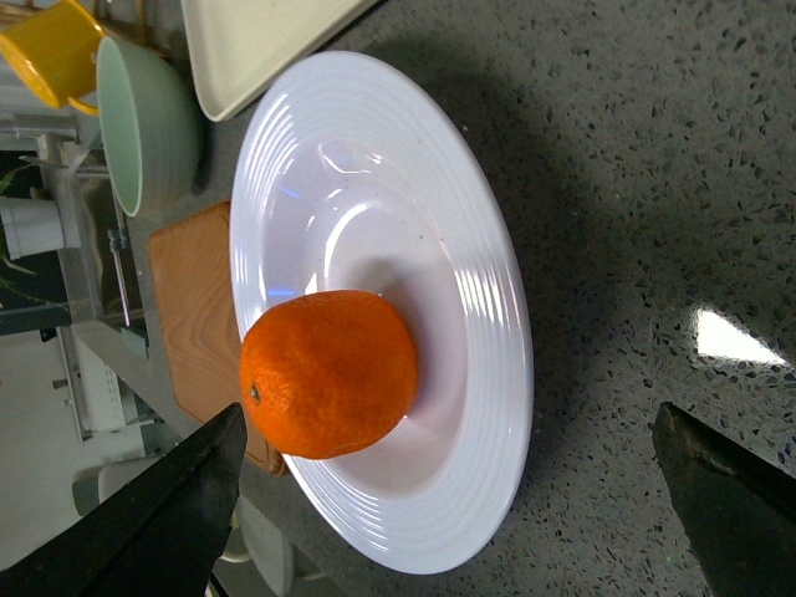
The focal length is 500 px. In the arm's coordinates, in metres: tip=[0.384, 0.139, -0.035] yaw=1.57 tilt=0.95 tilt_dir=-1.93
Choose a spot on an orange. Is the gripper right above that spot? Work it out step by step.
Orange: pixel (327, 357)
Spot straight below the gripper: (637, 345)
Gap right in the picture: about -0.086 m
Gap up in the picture: about -0.017 m
Picture right, in the arm's axes = (cos(yaw), sin(yaw)) = (cos(1.57), sin(1.57)) = (0.001, 1.000)
Picture up, in the arm's axes = (-sin(yaw), cos(yaw)) = (-1.000, 0.001)
Move = gap right * picture right + gap up * picture up = -0.086 * (0.001, 1.000) + (-0.017) * (-1.000, 0.001) = (0.017, -0.086) m
Goal = tip + move = (0.384, 0.139) + (0.017, -0.086) = (0.401, 0.053) m
Length of the move = sqrt(0.017^2 + (-0.086)^2) = 0.088 m
Lined up (within 0.02 m)? 0.088 >= 0.02, so no
